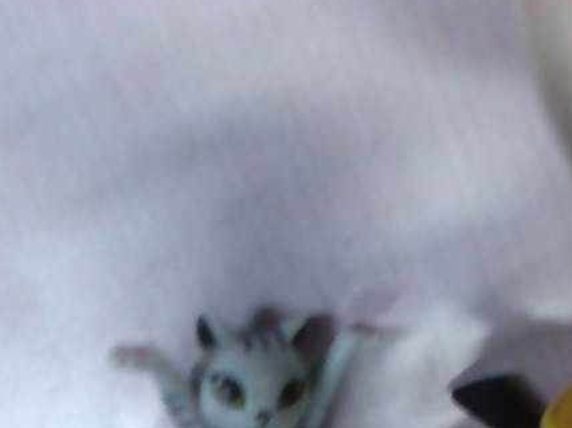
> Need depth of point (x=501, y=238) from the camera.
About 10.4 cm
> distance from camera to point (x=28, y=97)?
About 10.2 cm
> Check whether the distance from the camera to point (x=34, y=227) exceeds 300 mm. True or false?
False
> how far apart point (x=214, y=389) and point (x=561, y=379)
About 6.3 cm
